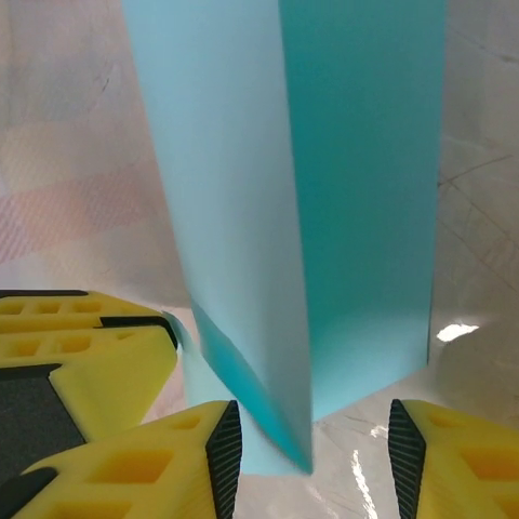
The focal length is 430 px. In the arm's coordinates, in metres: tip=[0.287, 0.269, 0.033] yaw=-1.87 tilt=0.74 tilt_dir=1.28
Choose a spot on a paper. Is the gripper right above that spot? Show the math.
Paper: at (367, 162)
Where the gripper would land: (340, 398)
Error right in the image ≈ 0.001 m
Error up in the image ≈ 0.055 m
Image right, in the arm's axes = (cos(yaw), sin(yaw)) = (cos(-1.87), sin(-1.87)) = (-0.295, -0.956)
Image up, in the arm's axes = (-sin(yaw), cos(yaw)) = (0.956, -0.295)
Move = error right · image right + error up · image up = 0.001 · (-0.295, -0.956) + 0.055 · (0.956, -0.295) = (0.052, -0.017) m
Target = tip + move = (0.287, 0.269) + (0.052, -0.017) = (0.339, 0.252) m
Distance to move = √(0.052² + (-0.017)²) = 0.055 m
Lined up (within 0.02 m)? 0.055 ≥ 0.02, so no
